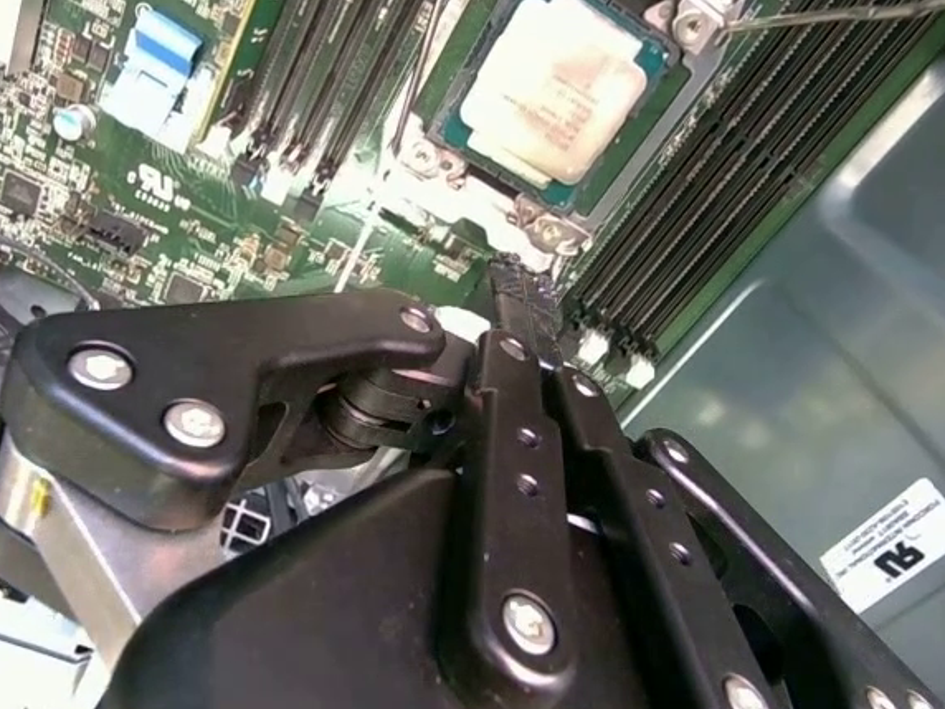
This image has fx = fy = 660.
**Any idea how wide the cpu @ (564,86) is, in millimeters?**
About 44 millimeters, judging by the image.

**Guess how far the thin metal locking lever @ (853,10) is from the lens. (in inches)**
I'd say 5.4 inches.

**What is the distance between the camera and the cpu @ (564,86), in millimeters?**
Somewhere near 185 millimeters.

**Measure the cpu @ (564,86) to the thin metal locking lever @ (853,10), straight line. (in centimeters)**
Looks like 7.2 centimeters.

